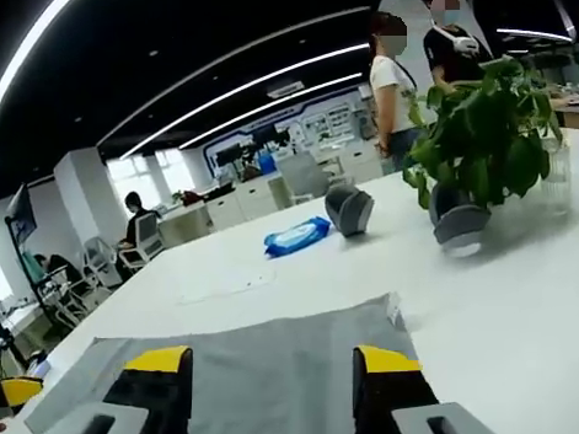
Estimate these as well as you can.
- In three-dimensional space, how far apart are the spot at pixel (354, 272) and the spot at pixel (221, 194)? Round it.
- 274 centimeters
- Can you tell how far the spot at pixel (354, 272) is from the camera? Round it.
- 46 centimeters
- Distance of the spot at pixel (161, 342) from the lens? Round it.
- 43 centimeters
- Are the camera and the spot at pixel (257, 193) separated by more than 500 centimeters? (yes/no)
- No
